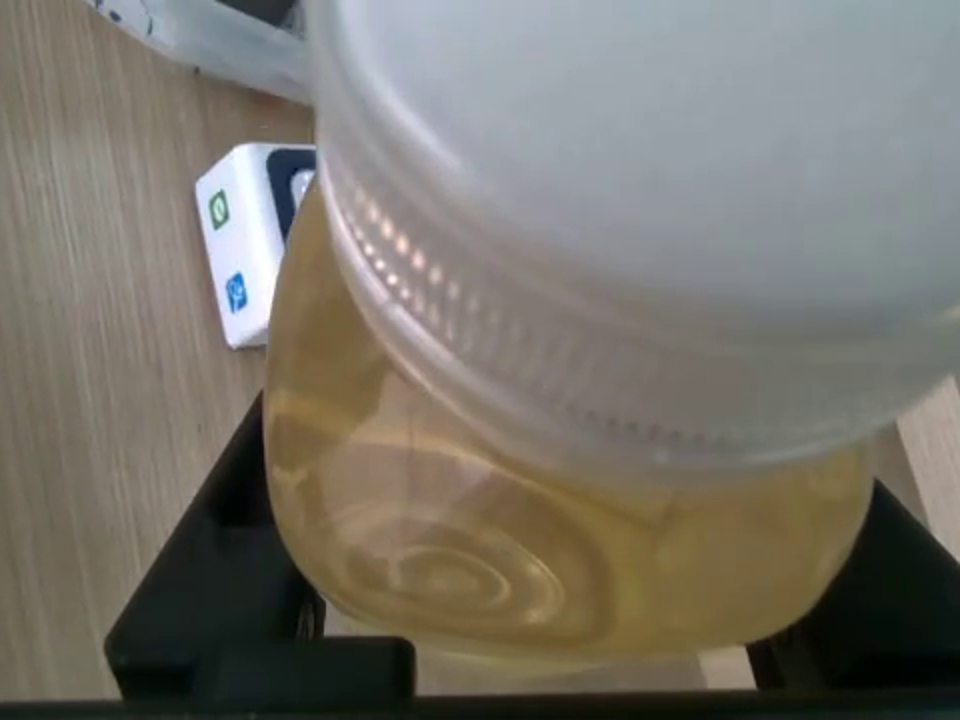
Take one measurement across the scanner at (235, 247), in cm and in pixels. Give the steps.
Actual size ≈ 8.9 cm
Endpoints: (219, 309), (264, 143)
Size in pixels = sqrt((264 - 219)^2 + (309 - 143)^2) = 172 px
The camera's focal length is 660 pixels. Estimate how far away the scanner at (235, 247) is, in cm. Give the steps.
Depth = focal length * actual size / size in pixels = 660 * 8.9 / 172 = 34.2 cm
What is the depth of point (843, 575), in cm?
7.3
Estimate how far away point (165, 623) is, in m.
0.069
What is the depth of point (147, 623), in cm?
6.9
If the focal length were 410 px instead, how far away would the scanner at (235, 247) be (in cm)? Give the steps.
Depth = focal length * actual size / size in pixels = 410 * 8.9 / 172 = 21.2 cm
